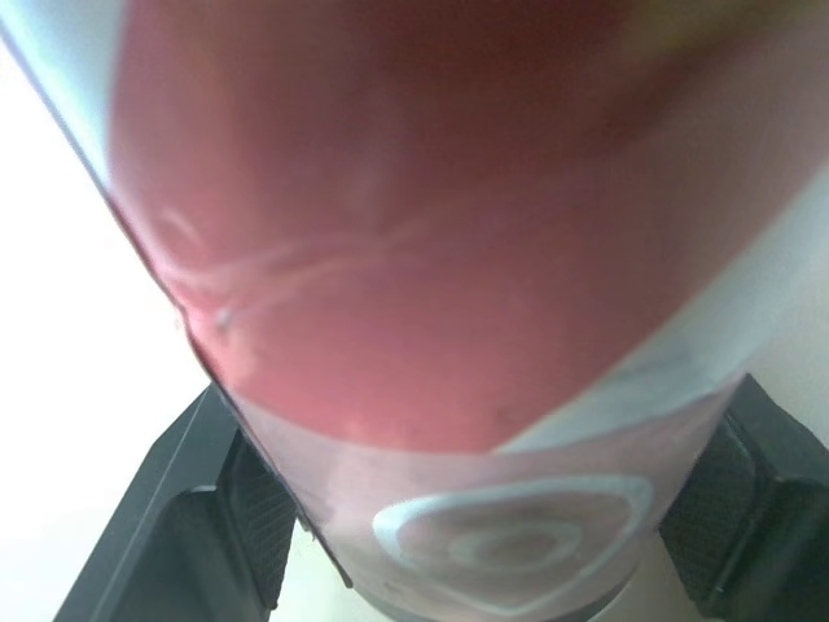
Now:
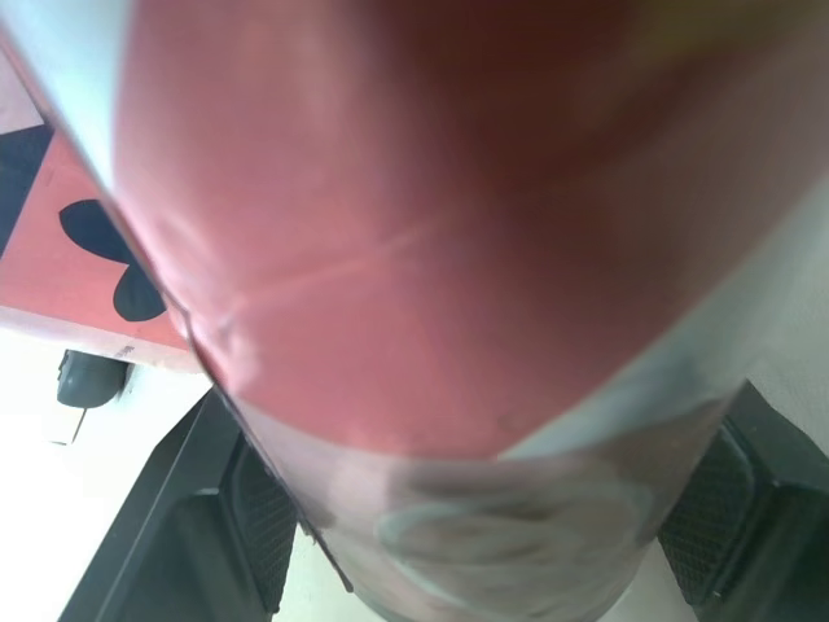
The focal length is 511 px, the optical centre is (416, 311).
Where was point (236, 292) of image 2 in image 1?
moved
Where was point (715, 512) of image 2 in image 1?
on the gripper
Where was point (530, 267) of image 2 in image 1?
moved
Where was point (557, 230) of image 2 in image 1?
moved
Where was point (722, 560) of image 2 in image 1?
on the gripper
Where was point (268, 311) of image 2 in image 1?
moved
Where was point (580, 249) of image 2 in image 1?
moved
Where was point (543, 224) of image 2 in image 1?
moved
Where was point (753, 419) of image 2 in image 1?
on the gripper
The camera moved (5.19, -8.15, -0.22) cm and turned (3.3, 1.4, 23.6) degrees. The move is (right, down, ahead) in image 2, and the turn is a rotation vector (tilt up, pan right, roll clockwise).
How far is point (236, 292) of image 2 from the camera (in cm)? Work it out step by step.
Same point in image 1: it moved, so can't triangulate
Depth by eye ≈ 5.3 cm
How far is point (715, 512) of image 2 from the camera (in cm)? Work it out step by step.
Same point in image 1: it moves with the camera, so can't triangulate
Depth by eye ≈ 6.3 cm
